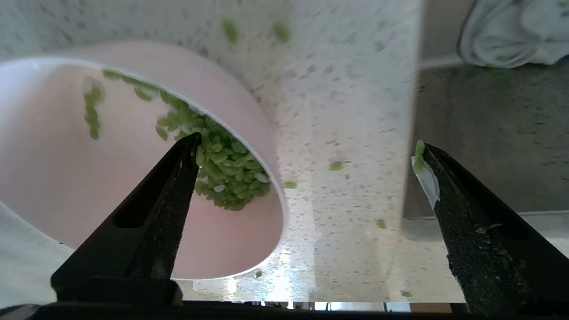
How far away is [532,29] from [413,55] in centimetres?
23.2

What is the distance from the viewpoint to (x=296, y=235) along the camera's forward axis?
191 mm

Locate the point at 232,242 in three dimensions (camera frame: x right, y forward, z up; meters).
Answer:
(-0.030, 0.164, -0.046)

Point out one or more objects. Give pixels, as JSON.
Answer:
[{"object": "bowl", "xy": [130, 184]}, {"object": "chopped greens", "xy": [222, 169]}]

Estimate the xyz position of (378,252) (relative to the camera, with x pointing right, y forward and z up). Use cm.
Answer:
(6.5, 19.8, -6.3)

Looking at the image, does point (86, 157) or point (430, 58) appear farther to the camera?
point (430, 58)

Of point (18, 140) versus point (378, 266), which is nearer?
point (18, 140)

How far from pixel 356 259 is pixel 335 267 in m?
0.019

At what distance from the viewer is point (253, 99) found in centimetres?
12.7

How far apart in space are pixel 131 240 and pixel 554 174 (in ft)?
0.884

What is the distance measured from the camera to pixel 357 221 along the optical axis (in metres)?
0.175

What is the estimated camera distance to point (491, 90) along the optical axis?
27.2cm

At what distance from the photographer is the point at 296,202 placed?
0.545ft

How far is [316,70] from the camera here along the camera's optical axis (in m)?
0.117

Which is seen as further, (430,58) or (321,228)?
(430,58)

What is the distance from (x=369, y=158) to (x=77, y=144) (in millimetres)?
149

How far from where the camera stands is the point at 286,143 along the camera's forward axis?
0.470ft

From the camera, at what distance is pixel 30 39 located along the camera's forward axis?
11.9cm
